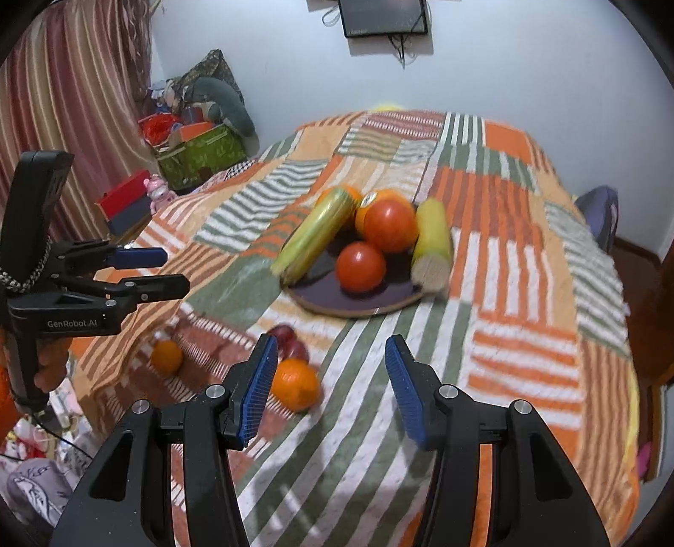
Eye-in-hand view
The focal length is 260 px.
From the viewpoint of this shot, is the point at (x=186, y=99) under 80 inches away? (yes/no) Yes.
As seen in the photo, which lies farther from the camera: the point at (x=358, y=321) or the point at (x=498, y=384)? The point at (x=358, y=321).
Give me the depth of the point at (x=225, y=330). A rough figure will do. 9 inches.
For my depth test, please say which of the point at (x=259, y=132) and the point at (x=114, y=372) is the farther object. The point at (x=259, y=132).
Estimate the camera's range to the point at (x=211, y=318). A rough figure will do. 10 inches.
